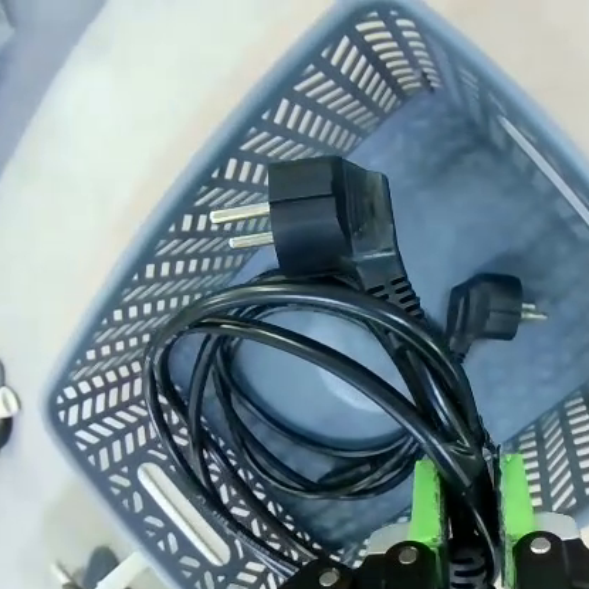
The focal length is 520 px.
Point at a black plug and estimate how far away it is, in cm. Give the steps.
Location: (487, 308)
Edge pixels: (446, 333), (523, 291)
Size in the image = sqrt((523 - 446)^2 + (333 - 291)^2) = 88 px
Actual size: about 4.9 cm
Depth = focal length * actual size / size in the image = 520 * 4.9 / 88 = 29.0 cm
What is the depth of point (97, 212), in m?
1.45
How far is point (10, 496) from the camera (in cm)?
198.9
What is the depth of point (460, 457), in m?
0.13
